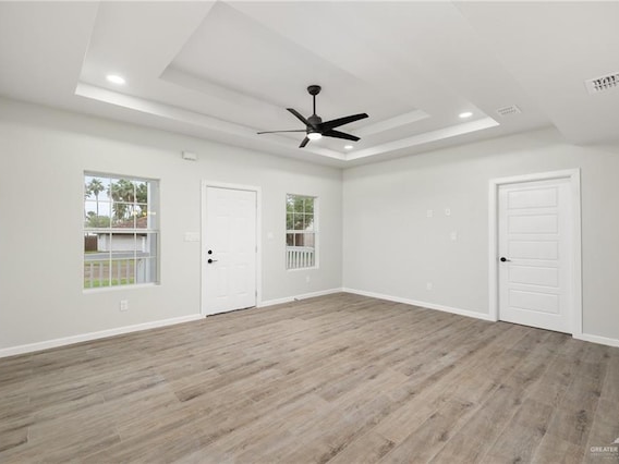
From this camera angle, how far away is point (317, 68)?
3.19 metres

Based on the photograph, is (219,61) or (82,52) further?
(219,61)

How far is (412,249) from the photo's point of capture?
223 inches

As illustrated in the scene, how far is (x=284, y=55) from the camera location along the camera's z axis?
2.98 meters

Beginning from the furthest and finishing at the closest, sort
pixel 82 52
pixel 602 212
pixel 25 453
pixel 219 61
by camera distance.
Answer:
pixel 602 212
pixel 219 61
pixel 82 52
pixel 25 453

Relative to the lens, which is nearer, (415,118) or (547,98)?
(547,98)

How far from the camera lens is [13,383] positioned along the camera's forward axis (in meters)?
2.64

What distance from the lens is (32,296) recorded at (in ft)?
11.1

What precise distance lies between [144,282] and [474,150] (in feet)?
17.3

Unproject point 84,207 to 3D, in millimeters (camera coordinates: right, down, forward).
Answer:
(-2706, -294, 3739)

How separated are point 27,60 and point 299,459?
3625 mm

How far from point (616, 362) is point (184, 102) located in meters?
5.48

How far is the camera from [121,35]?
248 centimetres

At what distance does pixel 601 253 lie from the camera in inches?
152

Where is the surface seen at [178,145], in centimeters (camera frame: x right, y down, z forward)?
(-188, -124, 447)

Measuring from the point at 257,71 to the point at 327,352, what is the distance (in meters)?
3.07

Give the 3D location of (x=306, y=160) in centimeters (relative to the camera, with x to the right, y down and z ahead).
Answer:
(-6, -137, 604)

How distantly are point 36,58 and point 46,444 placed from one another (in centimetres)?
286

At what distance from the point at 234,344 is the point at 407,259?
346 centimetres

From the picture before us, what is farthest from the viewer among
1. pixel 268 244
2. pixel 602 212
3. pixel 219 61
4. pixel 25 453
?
pixel 268 244

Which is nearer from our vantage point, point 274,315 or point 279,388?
point 279,388

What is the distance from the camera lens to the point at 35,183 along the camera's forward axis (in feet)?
11.1

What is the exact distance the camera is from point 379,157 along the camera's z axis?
5.83 meters
